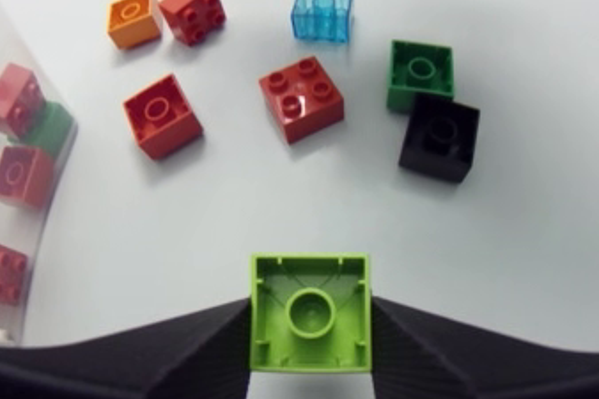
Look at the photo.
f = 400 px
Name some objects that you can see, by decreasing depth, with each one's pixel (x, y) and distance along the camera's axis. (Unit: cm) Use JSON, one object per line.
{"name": "red toy block", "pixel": [162, 121], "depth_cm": 18.9}
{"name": "red toy block", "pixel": [302, 98], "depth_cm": 18.6}

